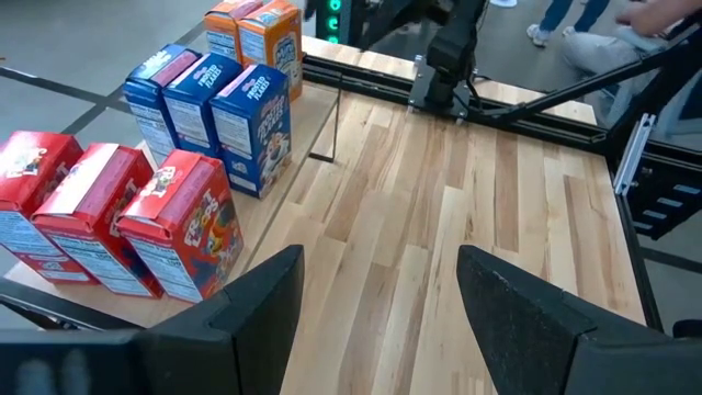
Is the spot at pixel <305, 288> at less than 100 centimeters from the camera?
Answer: yes
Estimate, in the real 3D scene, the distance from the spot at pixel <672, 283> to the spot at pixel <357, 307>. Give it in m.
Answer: 1.758 meters
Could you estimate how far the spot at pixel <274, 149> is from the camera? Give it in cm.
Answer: 37.9 centimeters
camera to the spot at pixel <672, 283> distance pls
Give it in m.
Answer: 1.537 meters
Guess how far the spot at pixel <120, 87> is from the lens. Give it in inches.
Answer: 81.7 inches
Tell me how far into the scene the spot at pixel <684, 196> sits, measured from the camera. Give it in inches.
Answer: 29.3 inches
